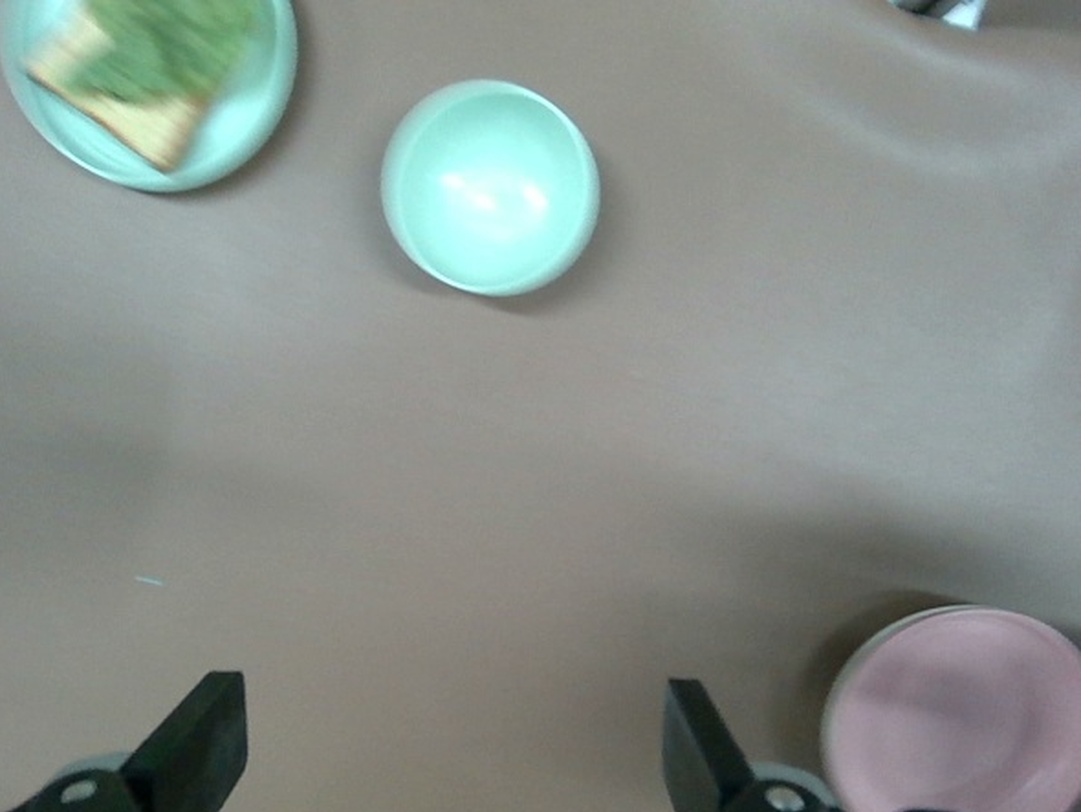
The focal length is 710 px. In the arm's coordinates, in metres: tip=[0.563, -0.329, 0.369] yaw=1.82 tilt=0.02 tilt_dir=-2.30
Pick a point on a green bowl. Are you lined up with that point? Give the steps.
Green bowl: pixel (488, 178)
Spot straight below the gripper: (494, 496)
Offset right in the picture ~ 0.000 m
Offset up in the picture ~ 0.230 m
Picture right, in the arm's axes = (cos(yaw), sin(yaw)) = (cos(1.82), sin(1.82)) = (-0.247, 0.969)
Picture up, in the arm's axes = (-sin(yaw), cos(yaw)) = (-0.969, -0.247)
Move = offset right * picture right + offset up * picture up = 0.000 * (-0.247, 0.969) + 0.230 * (-0.969, -0.247) = (-0.223, -0.057) m
Goal = tip + move = (0.563, -0.329) + (-0.223, -0.057) = (0.340, -0.386) m
Distance to move = sqrt((-0.223)**2 + (-0.057)**2) = 0.230 m
Lined up (within 0.02 m)? 0.230 >= 0.02, so no
